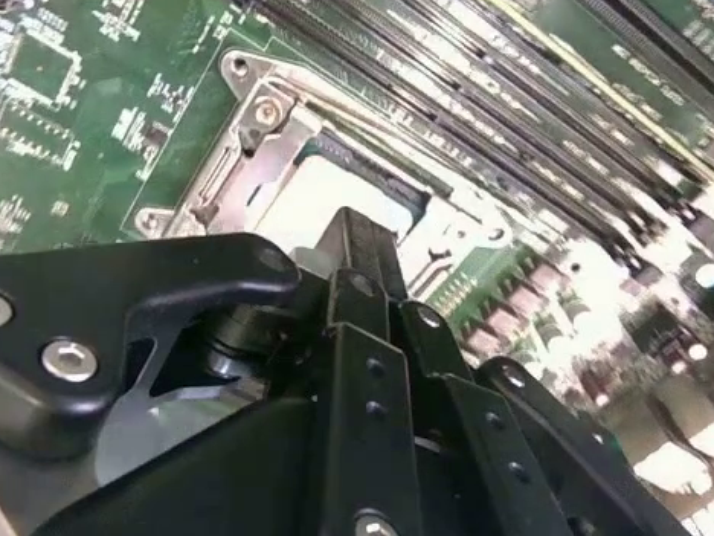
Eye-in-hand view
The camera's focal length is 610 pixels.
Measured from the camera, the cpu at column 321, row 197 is 18.0 centimetres away.
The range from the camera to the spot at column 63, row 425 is 6.4 centimetres.
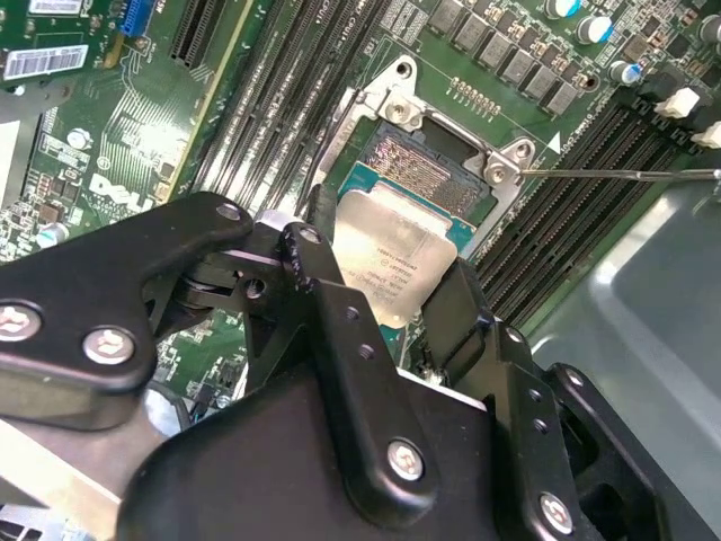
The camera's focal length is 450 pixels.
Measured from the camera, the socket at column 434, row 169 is 17.4 centimetres away.
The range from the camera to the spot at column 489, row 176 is 17.3 centimetres.
